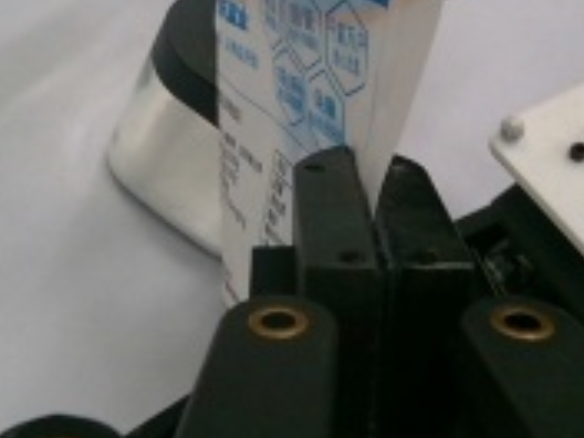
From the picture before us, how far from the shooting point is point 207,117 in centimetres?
21.2

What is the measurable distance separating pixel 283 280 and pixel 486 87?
320 mm

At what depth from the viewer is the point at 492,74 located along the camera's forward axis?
39.5 cm

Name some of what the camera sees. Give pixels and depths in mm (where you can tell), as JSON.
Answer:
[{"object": "pouch", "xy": [310, 1]}, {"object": "jar", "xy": [160, 141], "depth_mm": 236}]

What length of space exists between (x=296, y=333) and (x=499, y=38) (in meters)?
0.38

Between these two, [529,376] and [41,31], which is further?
[41,31]

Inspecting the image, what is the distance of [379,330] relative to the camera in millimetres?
85

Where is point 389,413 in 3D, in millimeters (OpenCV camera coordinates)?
(12, 23, 88)

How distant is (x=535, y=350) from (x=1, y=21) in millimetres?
262

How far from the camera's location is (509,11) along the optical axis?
16.93 inches

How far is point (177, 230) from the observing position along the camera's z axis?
0.886 feet

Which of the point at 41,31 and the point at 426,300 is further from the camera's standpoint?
the point at 41,31

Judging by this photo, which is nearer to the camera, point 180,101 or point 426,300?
point 426,300

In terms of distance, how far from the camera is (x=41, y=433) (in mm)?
63

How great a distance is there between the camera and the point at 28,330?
0.759 ft

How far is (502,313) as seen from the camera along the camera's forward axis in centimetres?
7.8

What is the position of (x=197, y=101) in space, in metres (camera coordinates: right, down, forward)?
(-0.028, -0.034, 0.208)

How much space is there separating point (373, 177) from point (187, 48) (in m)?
0.11
